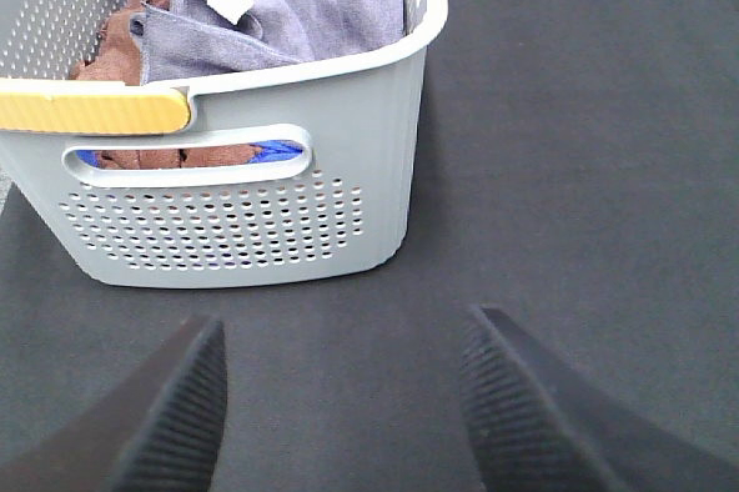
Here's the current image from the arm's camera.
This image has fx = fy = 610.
[request] Is a brown cloth in the frame?
[reply] Yep
[request] The gripper must shift which way to line up with the yellow handle at (65, 109), left or right? Answer "N/A" if you can't see it.
[reply] left
[request] Point to any towel, then give the depth in m. Answer "N/A" if you can't see it.
[reply] (278, 9), 0.47 m
[request] Straight-line distance, gripper fingertips to the grey perforated basket at (252, 232)? [m] Digits only. Answer "N/A" if you can't see it.
[reply] 0.24
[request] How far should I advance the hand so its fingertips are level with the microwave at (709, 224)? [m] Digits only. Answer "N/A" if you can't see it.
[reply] N/A
